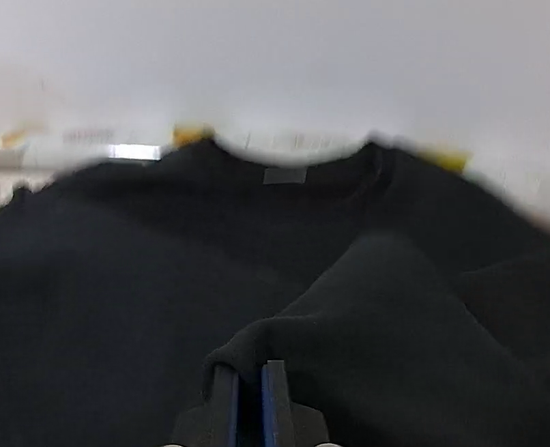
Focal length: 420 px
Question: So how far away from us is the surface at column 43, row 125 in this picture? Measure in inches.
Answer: about 18.1 inches

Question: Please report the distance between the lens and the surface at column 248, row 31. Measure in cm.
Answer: about 37.2 centimeters

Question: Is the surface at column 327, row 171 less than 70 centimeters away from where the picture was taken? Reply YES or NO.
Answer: YES

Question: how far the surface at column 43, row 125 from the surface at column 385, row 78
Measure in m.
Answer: about 0.400 meters

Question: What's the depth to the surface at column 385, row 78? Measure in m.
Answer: about 0.373 meters

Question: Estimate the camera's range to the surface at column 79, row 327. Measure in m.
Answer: about 0.246 meters

